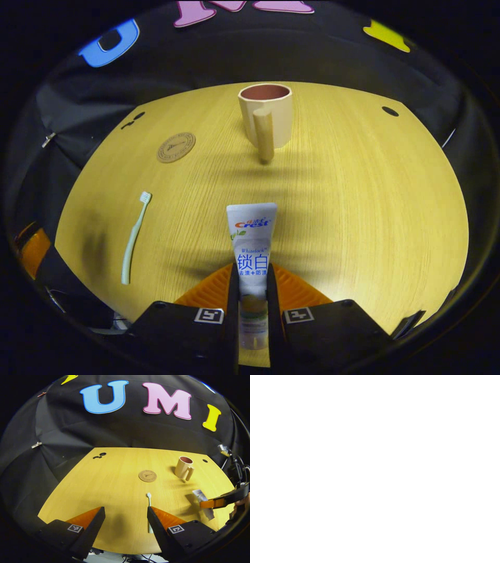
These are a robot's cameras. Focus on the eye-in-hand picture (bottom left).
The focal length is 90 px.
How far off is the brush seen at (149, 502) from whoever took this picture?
About 0.286 meters.

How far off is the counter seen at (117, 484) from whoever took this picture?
About 0.379 meters.

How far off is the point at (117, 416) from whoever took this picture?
About 0.491 meters.

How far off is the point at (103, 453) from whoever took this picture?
About 0.646 meters.

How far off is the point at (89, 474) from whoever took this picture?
About 0.434 meters.

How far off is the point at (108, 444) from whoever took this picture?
About 0.701 meters.

